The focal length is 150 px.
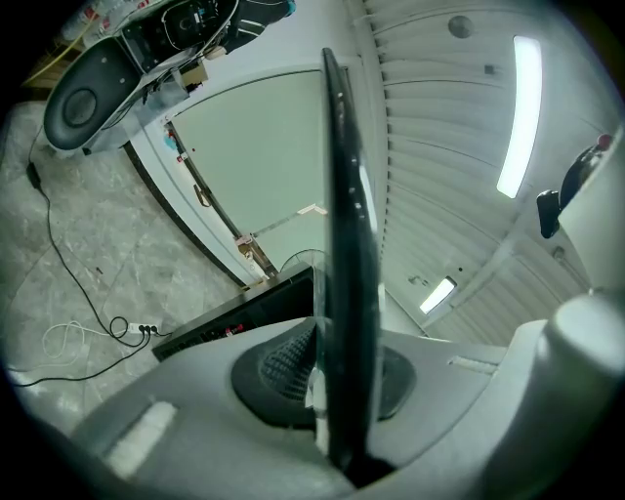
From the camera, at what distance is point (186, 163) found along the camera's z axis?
1146 millimetres

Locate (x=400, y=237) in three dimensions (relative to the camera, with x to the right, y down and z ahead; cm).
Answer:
(162.2, -19.4, 250.4)

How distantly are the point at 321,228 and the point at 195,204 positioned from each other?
1.852 meters

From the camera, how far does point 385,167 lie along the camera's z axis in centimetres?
196.8

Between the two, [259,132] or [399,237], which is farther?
[399,237]

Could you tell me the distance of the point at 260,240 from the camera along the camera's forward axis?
2.146m

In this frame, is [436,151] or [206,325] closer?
[206,325]

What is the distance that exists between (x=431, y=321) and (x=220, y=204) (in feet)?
13.638

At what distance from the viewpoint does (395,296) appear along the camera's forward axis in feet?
10.747

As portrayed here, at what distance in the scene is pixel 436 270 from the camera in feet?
6.572

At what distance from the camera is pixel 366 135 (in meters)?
1.691

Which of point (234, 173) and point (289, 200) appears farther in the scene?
point (289, 200)

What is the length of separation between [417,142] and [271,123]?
67.33 inches

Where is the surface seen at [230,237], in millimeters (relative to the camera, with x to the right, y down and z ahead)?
(-1108, -141, 1827)

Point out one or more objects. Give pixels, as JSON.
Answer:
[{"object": "shelf", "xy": [343, 243]}]

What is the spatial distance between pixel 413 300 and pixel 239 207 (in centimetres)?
384.0

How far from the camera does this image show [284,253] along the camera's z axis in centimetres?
249.7

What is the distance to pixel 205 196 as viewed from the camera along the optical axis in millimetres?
1439
